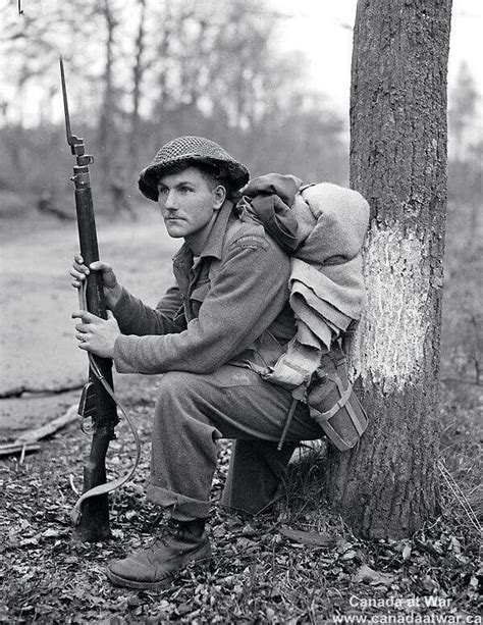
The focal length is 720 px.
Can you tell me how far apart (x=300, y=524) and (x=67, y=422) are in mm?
2868

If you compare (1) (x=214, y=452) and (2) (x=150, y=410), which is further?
(2) (x=150, y=410)

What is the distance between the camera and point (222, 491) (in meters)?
4.27

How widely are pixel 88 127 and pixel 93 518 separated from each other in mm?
23076

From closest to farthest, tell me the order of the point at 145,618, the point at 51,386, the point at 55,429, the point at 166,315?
1. the point at 145,618
2. the point at 166,315
3. the point at 55,429
4. the point at 51,386

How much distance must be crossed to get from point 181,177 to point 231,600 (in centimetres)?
193

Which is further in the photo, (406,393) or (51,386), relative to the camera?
(51,386)

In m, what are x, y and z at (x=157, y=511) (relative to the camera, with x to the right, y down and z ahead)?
(-0.48, 1.14, 4.13)

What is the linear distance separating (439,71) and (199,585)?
2695mm

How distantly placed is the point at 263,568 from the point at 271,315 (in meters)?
1.18

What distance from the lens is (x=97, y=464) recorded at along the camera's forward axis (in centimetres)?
369

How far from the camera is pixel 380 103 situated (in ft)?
11.4

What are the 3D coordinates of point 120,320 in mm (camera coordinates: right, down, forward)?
(-649, 44, 3863)

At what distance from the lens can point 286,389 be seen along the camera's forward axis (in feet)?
11.2

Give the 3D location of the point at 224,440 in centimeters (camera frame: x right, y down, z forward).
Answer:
(-13, 100, 561)

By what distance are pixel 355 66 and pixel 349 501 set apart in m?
2.19

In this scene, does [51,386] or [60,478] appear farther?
[51,386]

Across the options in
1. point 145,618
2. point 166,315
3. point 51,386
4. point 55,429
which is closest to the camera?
point 145,618

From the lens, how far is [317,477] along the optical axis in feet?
12.8

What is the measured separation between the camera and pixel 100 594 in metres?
3.28

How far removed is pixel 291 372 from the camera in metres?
3.30

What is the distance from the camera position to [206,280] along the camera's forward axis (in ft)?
11.6

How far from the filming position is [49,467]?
4852 mm
